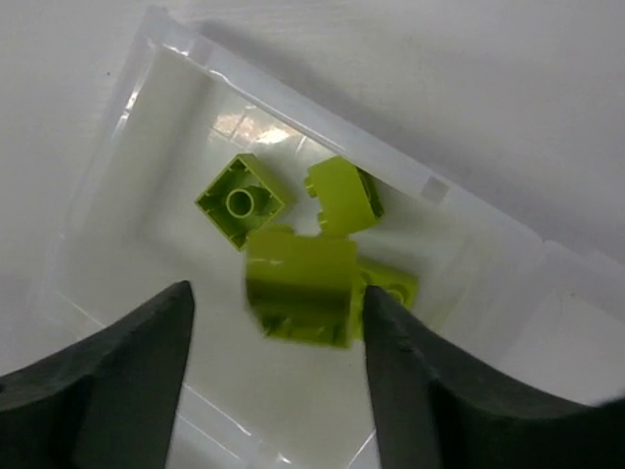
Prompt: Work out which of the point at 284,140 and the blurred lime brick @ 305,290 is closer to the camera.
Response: the blurred lime brick @ 305,290

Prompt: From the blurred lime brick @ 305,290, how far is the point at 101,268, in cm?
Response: 14.2 centimeters

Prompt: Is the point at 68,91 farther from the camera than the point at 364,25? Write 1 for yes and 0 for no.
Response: 1

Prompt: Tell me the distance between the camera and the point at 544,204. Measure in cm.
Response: 22.7 centimeters

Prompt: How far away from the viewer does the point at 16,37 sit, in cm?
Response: 27.6 centimeters

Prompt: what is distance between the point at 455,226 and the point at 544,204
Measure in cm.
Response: 3.7 centimeters

